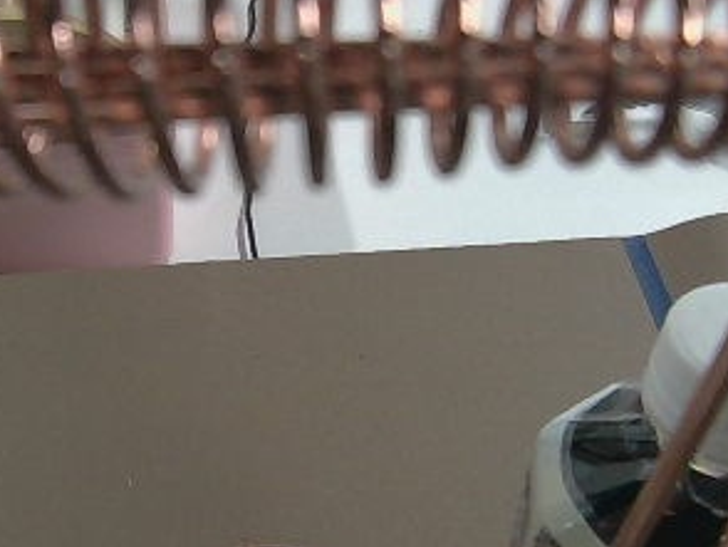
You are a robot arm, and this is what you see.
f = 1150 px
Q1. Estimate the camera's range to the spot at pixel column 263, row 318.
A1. That's 49.6 cm.

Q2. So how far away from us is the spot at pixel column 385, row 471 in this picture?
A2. That's 44.2 cm.

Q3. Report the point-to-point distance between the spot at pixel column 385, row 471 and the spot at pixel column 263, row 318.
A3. It's about 9.3 cm.

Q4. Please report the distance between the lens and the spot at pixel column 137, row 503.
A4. Approximately 42.5 cm.

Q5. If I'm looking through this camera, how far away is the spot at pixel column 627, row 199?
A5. It's roughly 71.9 cm from the lens.

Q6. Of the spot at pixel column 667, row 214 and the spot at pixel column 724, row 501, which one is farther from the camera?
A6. Looks like the spot at pixel column 667, row 214.

